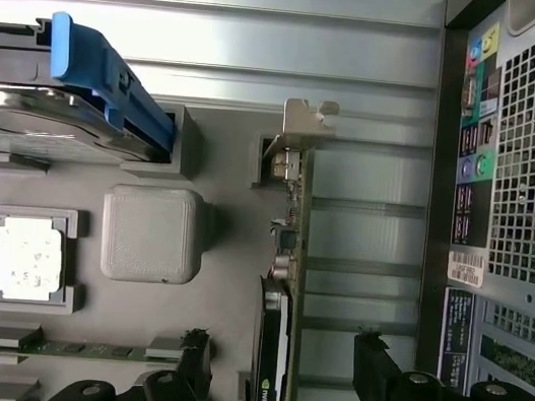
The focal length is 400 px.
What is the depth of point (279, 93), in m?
0.26
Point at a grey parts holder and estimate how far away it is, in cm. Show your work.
Location: (162, 251)
Edge pixels: (153, 282), (158, 188)
Size in the image = √((158 − 153)² + (282 − 188)²) = 94 px
True size ≈ 2.8 cm
Depth = focal length × true size / size in the image = 400 × 2.8 / 94 = 11.9 cm
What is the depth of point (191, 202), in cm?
11.9
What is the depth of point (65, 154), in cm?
21.5
